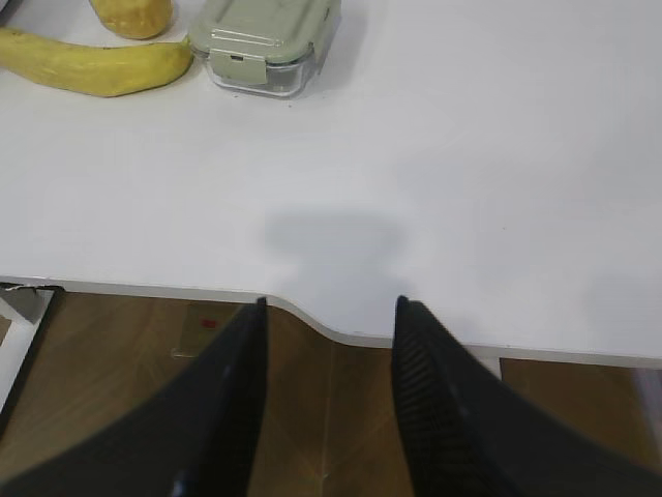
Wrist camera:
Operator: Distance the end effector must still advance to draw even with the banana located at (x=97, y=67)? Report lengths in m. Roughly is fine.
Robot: Looks like 0.34 m.
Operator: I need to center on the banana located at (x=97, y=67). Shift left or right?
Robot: From what I can see, left.
